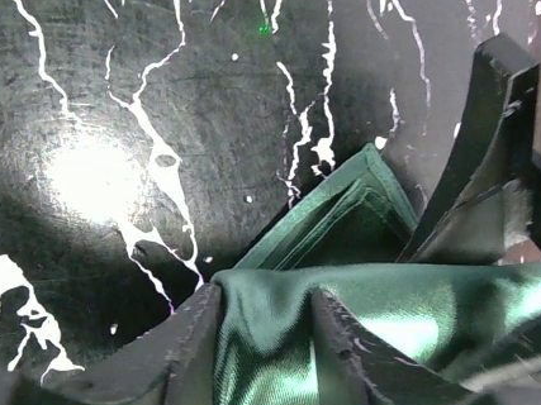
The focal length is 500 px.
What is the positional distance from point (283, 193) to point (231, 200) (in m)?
0.022

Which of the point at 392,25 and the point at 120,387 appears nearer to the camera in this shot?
the point at 120,387

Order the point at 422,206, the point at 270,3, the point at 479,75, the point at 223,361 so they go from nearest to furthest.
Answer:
the point at 223,361 → the point at 479,75 → the point at 270,3 → the point at 422,206

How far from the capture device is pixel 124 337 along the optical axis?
0.526 ft

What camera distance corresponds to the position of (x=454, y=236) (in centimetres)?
18.7

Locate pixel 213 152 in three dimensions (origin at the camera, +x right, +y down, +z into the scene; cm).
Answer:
(-2.0, -1.7, 17.2)

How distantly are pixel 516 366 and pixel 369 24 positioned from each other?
0.461ft

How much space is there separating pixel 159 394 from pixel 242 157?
0.385 feet

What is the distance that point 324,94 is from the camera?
0.196m

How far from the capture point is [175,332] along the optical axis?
0.338 ft

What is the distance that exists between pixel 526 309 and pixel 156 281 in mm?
141

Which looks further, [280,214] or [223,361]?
[280,214]

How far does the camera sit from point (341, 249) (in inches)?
8.09

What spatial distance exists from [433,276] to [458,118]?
9.9 cm

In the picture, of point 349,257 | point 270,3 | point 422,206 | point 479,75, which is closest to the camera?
point 479,75

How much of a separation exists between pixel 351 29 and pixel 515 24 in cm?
11.3

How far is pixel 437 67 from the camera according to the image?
0.230 meters

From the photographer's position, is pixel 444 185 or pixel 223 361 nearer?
pixel 223 361

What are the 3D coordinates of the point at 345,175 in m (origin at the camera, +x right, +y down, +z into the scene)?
(0.030, -0.011, 0.201)

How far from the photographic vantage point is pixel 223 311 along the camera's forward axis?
0.459ft

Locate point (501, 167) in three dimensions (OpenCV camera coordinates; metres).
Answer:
(0.079, -0.012, 0.168)

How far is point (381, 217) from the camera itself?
0.700ft

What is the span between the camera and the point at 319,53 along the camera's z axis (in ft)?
0.633
